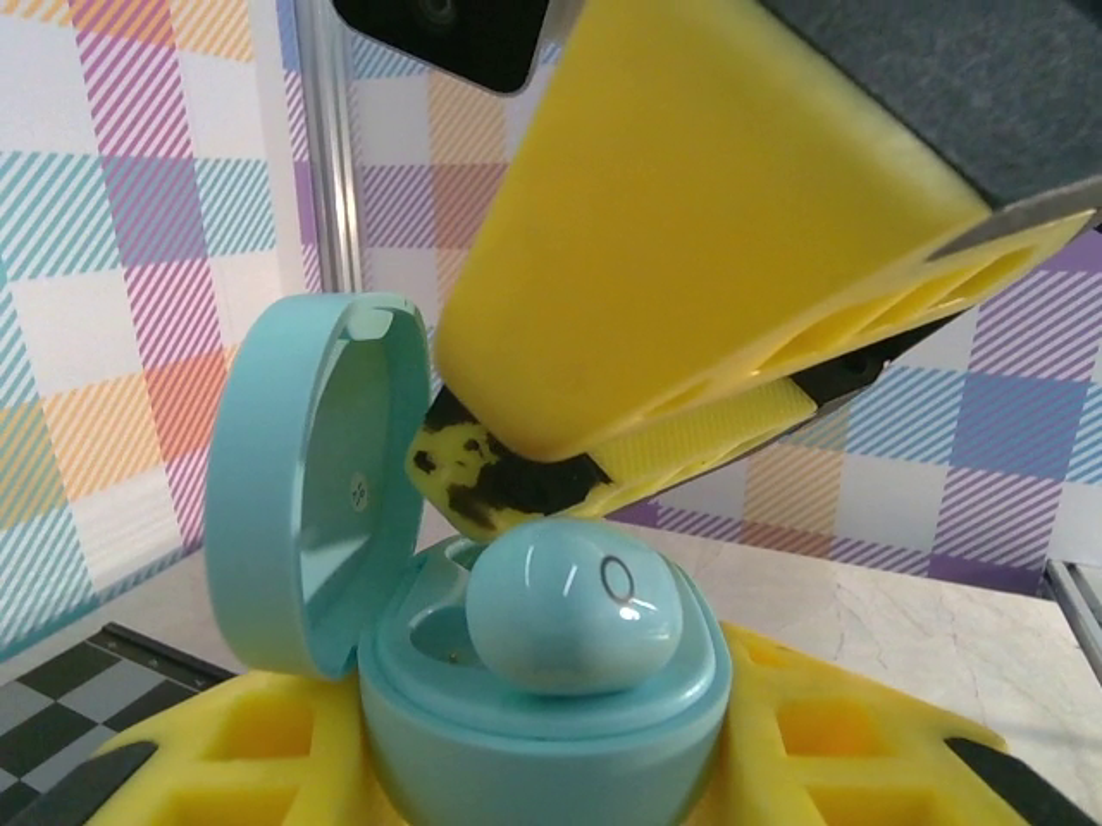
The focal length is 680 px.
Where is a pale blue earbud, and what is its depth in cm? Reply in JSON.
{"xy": [577, 606], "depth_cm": 5.5}
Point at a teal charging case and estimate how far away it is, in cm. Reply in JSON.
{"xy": [536, 732], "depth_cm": 5.4}
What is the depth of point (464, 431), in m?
0.082
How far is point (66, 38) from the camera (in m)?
0.497
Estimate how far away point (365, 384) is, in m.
0.085
